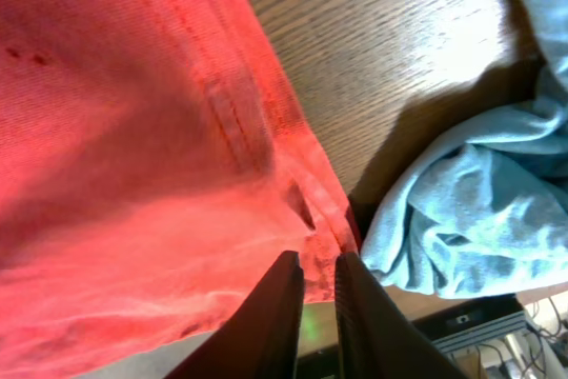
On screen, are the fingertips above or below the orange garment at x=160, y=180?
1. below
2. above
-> 1
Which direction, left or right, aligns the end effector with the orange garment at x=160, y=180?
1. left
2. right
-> 1
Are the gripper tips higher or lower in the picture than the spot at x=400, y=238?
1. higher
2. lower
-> 2
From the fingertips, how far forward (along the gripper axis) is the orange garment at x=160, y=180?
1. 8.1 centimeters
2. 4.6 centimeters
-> 2
